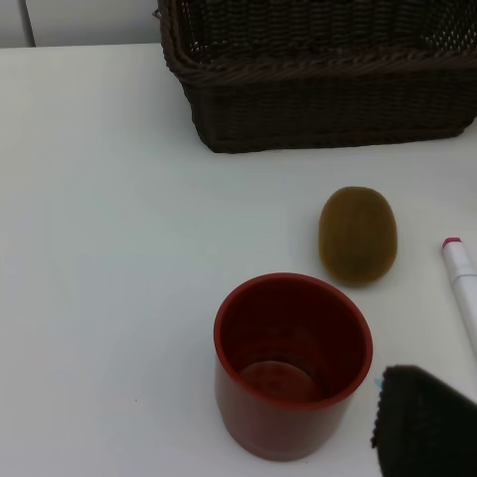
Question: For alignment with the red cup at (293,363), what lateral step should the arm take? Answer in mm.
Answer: Laterally, the red cup at (293,363) lies away from the gripper tips by 83 mm right.

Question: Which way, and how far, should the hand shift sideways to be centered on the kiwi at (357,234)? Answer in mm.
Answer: I need to move sideways to line up with the kiwi at (357,234), and the move is 138 mm right.

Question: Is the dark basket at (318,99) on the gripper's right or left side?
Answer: Relative to my fingers, the dark basket at (318,99) is on my right.

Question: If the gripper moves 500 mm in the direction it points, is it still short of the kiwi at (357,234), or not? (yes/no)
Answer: No.

